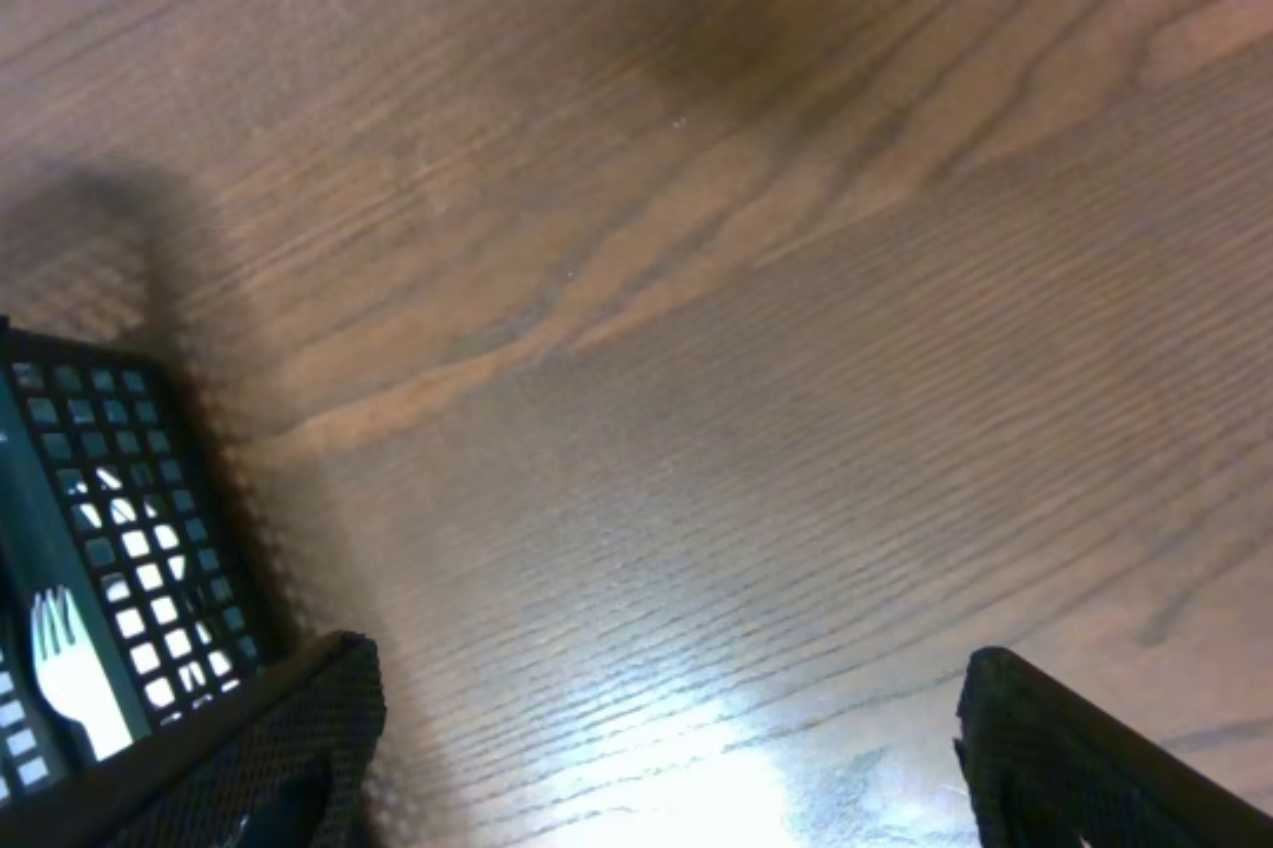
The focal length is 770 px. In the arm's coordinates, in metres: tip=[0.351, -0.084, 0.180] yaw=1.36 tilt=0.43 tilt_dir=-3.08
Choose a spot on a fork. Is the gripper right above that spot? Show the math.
Fork: pixel (67, 663)
Spot straight below the gripper: (730, 508)
Gap right in the picture ≈ -0.263 m
Gap up in the picture ≈ -0.066 m
Picture right, in the arm's axes = (cos(yaw), sin(yaw)) = (cos(1.36), sin(1.36)) = (0.209, 0.978)
Picture up, in the arm's axes = (-sin(yaw), cos(yaw)) = (-0.978, 0.209)
Move = gap right × picture right + gap up × picture up = -0.263 × (0.209, 0.978) + (-0.066) × (-0.978, 0.209) = (0.010, -0.271) m
New position = tip + move = (0.351, -0.084) + (0.010, -0.271) = (0.361, -0.355) m
Length of the move = √(0.010² + (-0.271)²) = 0.271 m
Lined up (within 0.02 m)? 0.271 ≥ 0.02, so no
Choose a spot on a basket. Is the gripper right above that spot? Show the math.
Basket: pixel (67, 495)
Spot straight below the gripper: (730, 508)
Gap right in the picture ≈ -0.200 m
Gap up in the picture ≈ 0.008 m
Picture right, in the arm's axes = (cos(yaw), sin(yaw)) = (cos(1.36), sin(1.36)) = (0.209, 0.978)
Picture up, in the arm's axes = (-sin(yaw), cos(yaw)) = (-0.978, 0.209)
Move = gap right × picture right + gap up × picture up = -0.200 × (0.209, 0.978) + 0.008 × (-0.978, 0.209) = (-0.050, -0.194) m
New position = tip + move = (0.351, -0.084) + (-0.050, -0.194) = (0.301, -0.278) m
Length of the move = √((-0.050)² + (-0.194)²) = 0.200 m
Lined up (within 0.02 m)? 0.200 ≥ 0.02, so no
